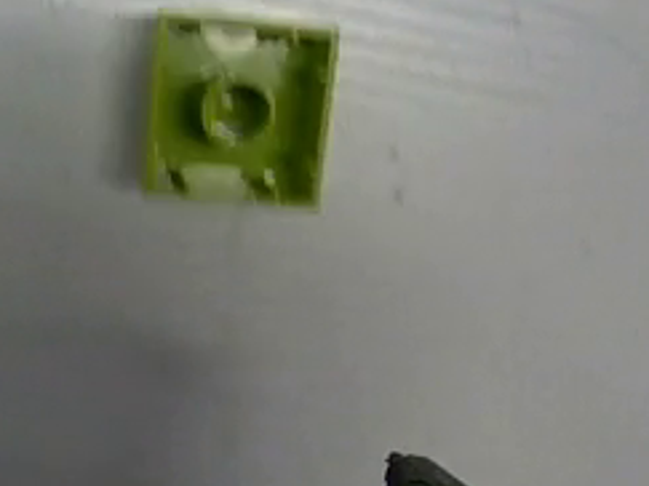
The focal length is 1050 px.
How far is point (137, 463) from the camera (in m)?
0.226
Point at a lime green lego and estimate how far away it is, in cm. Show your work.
Pixel: (239, 134)
Opposite edges: (149, 102), (328, 120)
Size in pixels = √((328 - 149)² + (120 - 102)²) = 180 px
True size ≈ 3.2 cm
Depth = focal length × true size / size in pixels = 1050 × 3.2 / 180 = 18.7 cm
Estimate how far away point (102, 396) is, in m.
0.221
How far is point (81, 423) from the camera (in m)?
0.222
